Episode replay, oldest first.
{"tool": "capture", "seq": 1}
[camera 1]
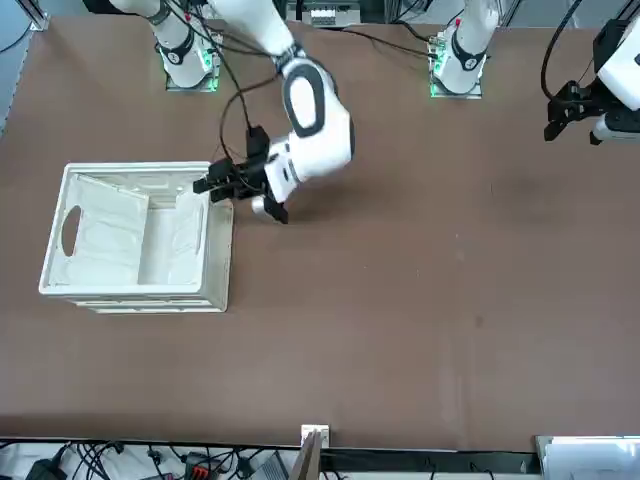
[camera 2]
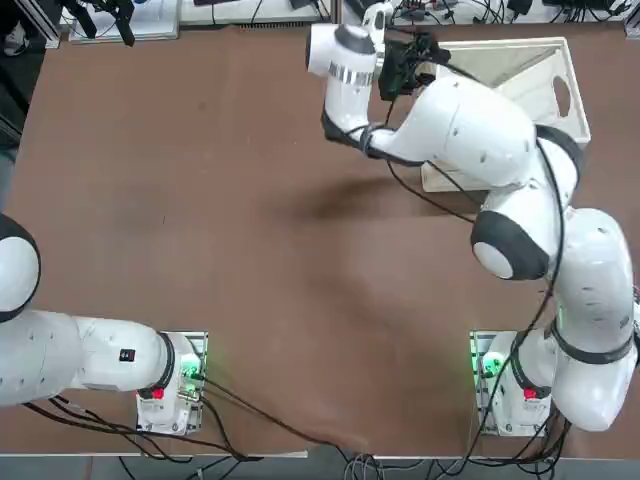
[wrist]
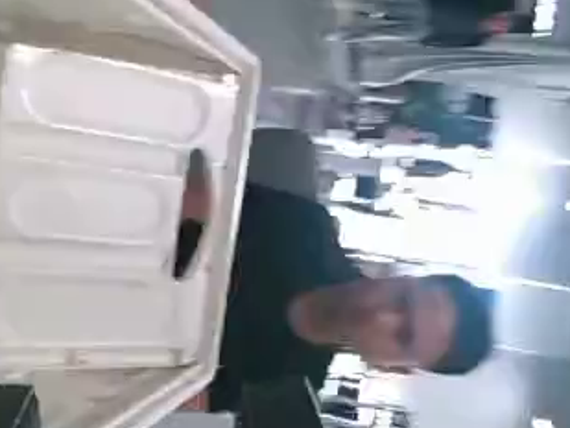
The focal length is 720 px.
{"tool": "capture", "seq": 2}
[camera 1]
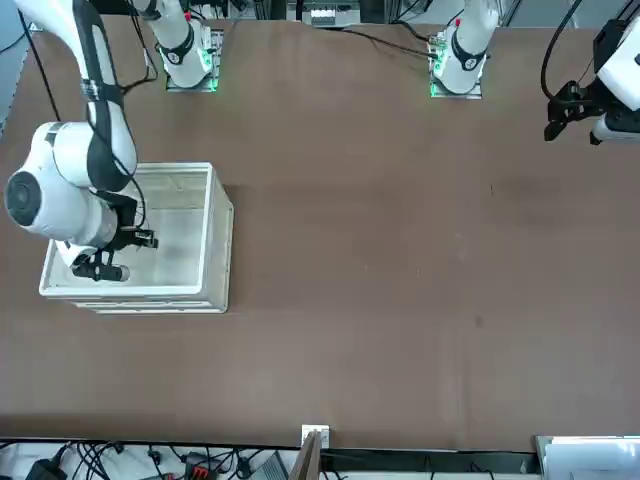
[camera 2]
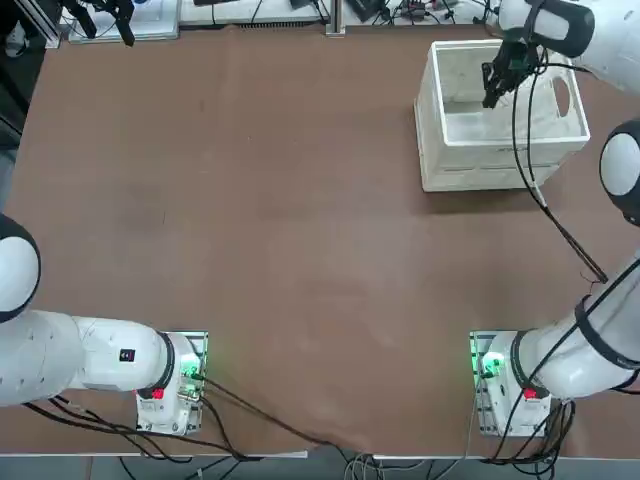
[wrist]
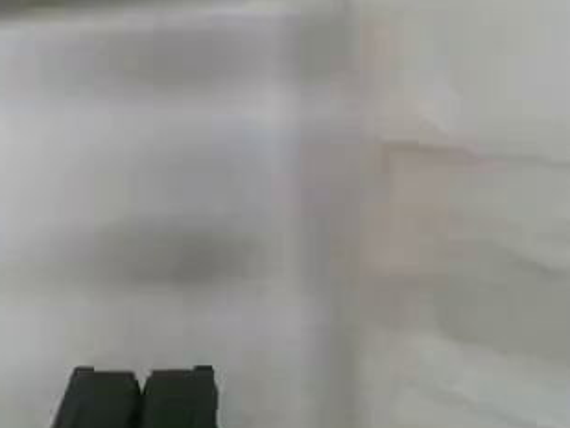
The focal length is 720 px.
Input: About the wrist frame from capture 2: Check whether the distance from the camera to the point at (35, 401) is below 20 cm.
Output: no
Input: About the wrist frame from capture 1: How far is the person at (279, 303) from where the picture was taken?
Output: Estimated at 143.7 cm.
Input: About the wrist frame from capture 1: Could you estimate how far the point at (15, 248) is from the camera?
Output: The camera is 52.9 cm from the point at (15, 248).
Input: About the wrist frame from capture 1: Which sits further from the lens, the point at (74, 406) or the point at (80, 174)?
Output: The point at (80, 174) is farther.
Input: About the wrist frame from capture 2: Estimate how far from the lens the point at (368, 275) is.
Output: Looks like 29.4 cm.
